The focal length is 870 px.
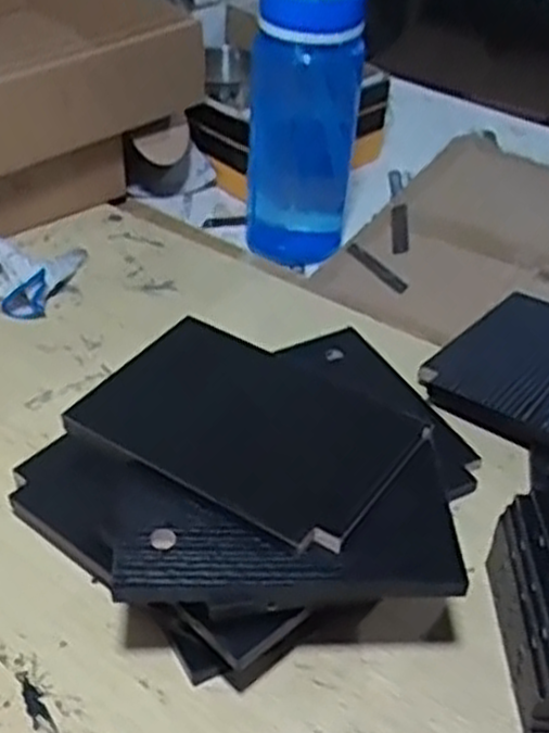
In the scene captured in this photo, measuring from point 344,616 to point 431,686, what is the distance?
69mm

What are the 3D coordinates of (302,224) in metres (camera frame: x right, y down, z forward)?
(0.027, -0.141, 0.892)

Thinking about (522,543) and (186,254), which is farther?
(186,254)

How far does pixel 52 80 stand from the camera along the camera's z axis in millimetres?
796

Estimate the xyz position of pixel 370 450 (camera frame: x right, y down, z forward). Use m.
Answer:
(0.065, 0.057, 0.587)

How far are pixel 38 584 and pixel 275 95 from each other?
0.491 m

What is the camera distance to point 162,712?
1.655 ft

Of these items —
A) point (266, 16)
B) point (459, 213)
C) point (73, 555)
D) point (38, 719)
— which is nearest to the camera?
point (38, 719)

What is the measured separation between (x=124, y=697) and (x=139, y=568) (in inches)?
3.49

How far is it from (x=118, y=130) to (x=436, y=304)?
36.0cm

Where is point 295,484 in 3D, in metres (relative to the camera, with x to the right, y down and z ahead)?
(0.015, 0.085, 0.611)

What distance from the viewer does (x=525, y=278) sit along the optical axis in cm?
84.0

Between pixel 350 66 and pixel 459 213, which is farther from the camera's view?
pixel 459 213

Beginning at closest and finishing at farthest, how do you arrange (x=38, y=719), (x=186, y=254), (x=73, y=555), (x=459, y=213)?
(x=38, y=719), (x=73, y=555), (x=186, y=254), (x=459, y=213)

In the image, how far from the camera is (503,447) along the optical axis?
0.682 metres

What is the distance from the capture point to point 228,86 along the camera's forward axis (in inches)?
42.08

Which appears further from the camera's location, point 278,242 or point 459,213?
point 459,213

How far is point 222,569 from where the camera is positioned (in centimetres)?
48.9

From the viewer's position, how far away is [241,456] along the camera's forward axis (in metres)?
0.620

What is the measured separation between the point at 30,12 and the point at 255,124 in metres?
0.345

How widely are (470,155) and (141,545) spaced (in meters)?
0.643

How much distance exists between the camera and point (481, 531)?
62.7cm

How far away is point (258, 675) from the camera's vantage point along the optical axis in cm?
53.0
